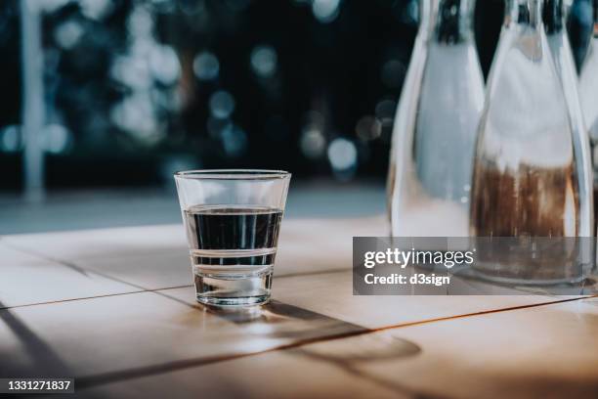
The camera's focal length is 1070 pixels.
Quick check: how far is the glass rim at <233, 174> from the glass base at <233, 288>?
8.1 cm

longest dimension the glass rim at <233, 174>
8.0 cm

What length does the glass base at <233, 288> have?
5.0 cm

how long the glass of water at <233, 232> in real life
9.1 cm

